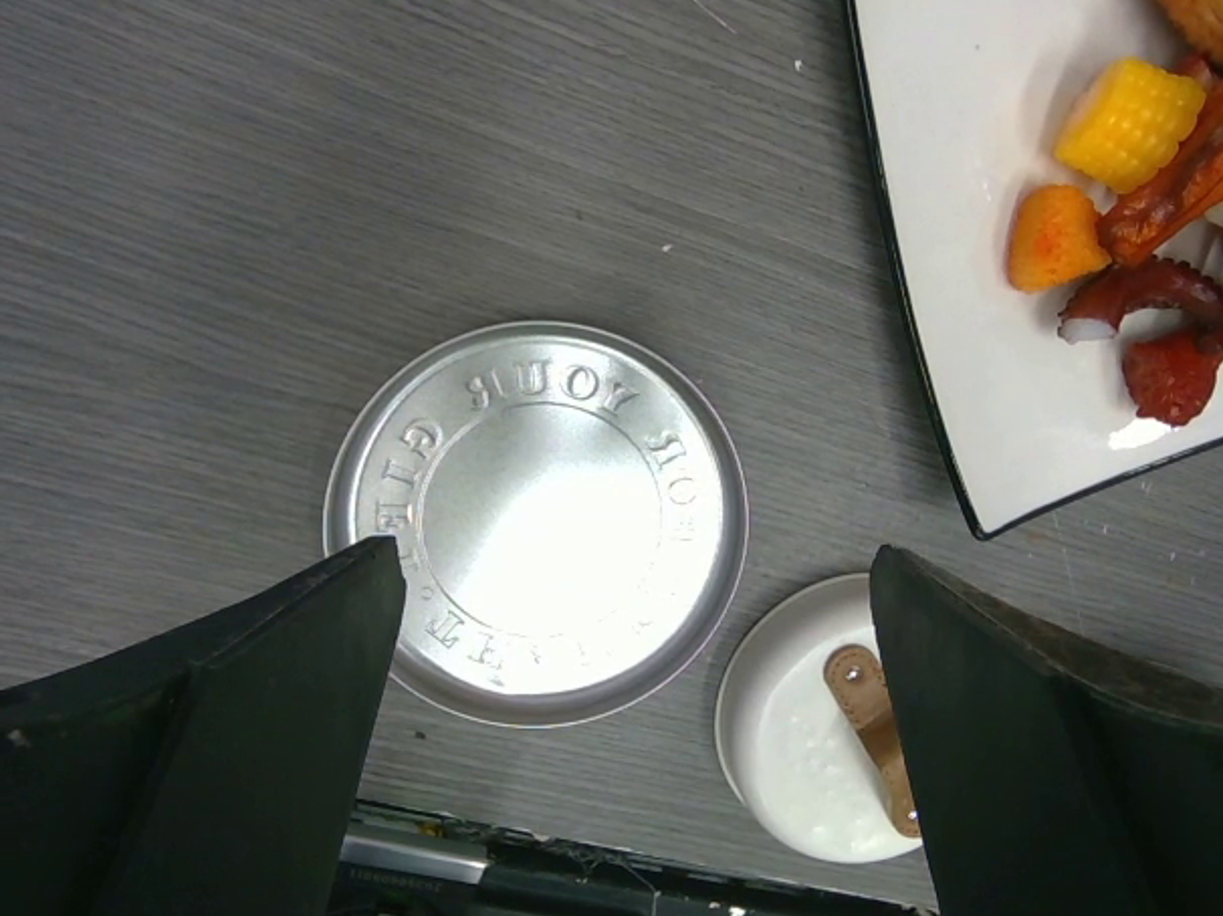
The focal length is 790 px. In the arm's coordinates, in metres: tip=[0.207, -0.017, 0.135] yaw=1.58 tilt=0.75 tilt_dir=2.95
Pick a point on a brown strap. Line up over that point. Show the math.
Brown strap: at (854, 674)
Where the gripper would land: (573, 464)
Gap right in the image ≈ 0.094 m
Gap up in the image ≈ -0.072 m
Image right, in the arm's axes = (cos(yaw), sin(yaw)) = (cos(1.58), sin(1.58)) = (-0.009, 1.000)
Image up, in the arm's axes = (-sin(yaw), cos(yaw)) = (-1.000, -0.009)
Move = gap right × image right + gap up × image up = 0.094 × (-0.009, 1.000) + (-0.072) × (-1.000, -0.009) = (0.071, 0.095) m
New position = tip + move = (0.207, -0.017) + (0.071, 0.095) = (0.278, 0.078) m
Length of the move = √(0.071² + 0.095²) = 0.119 m
Already lined up (within 0.02 m)? 0.119 ≥ 0.02, so no
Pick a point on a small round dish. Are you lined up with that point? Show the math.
Small round dish: at (553, 479)
Where the gripper would land: (573, 464)
Gap right in the image ≈ -0.006 m
Gap up in the image ≈ -0.005 m
Image right, in the arm's axes = (cos(yaw), sin(yaw)) = (cos(1.58), sin(1.58)) = (-0.009, 1.000)
Image up, in the arm's axes = (-sin(yaw), cos(yaw)) = (-1.000, -0.009)
Move = gap right × image right + gap up × image up = -0.006 × (-0.009, 1.000) + (-0.005) × (-1.000, -0.009) = (0.005, -0.006) m
New position = tip + move = (0.207, -0.017) + (0.005, -0.006) = (0.212, -0.023) m
Length of the move = √(0.005² + (-0.006)²) = 0.008 m
Lined up (within 0.02 m)? 0.008 < 0.02, so yes
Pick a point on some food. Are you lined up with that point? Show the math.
Food: at (1133, 120)
Where the gripper would land: (573, 464)
Gap right in the image ≈ 0.167 m
Gap up in the image ≈ 0.109 m
Image right, in the arm's axes = (cos(yaw), sin(yaw)) = (cos(1.58), sin(1.58)) = (-0.009, 1.000)
Image up, in the arm's axes = (-sin(yaw), cos(yaw)) = (-1.000, -0.009)
Move = gap right × image right + gap up × image up = 0.167 × (-0.009, 1.000) + 0.109 × (-1.000, -0.009) = (-0.111, 0.166) m
New position = tip + move = (0.207, -0.017) + (-0.111, 0.166) = (0.096, 0.149) m
Length of the move = √((-0.111)² + 0.166²) = 0.200 m
Lined up (within 0.02 m)? 0.200 ≥ 0.02, so no
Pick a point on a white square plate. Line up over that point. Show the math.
White square plate: at (975, 65)
Where the gripper would land: (573, 464)
Gap right in the image ≈ 0.129 m
Gap up in the image ≈ 0.131 m
Image right, in the arm's axes = (cos(yaw), sin(yaw)) = (cos(1.58), sin(1.58)) = (-0.009, 1.000)
Image up, in the arm's axes = (-sin(yaw), cos(yaw)) = (-1.000, -0.009)
Move = gap right × image right + gap up × image up = 0.129 × (-0.009, 1.000) + 0.131 × (-1.000, -0.009) = (-0.132, 0.128) m
New position = tip + move = (0.207, -0.017) + (-0.132, 0.128) = (0.075, 0.111) m
Length of the move = √((-0.132)² + 0.128²) = 0.184 m
Already lined up (within 0.02 m)? 0.184 ≥ 0.02, so no
